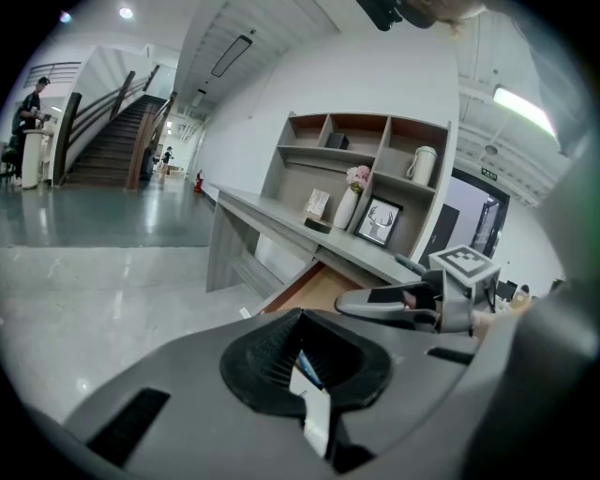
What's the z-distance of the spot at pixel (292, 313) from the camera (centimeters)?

It's 9.5 cm away.

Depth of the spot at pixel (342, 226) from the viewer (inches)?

It's about 25.0 in away.

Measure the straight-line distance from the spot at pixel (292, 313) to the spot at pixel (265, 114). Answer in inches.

I get 70.5 in.

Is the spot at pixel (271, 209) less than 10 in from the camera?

no

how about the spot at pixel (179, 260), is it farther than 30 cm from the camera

yes

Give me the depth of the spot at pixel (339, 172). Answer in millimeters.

The depth is 698 mm.

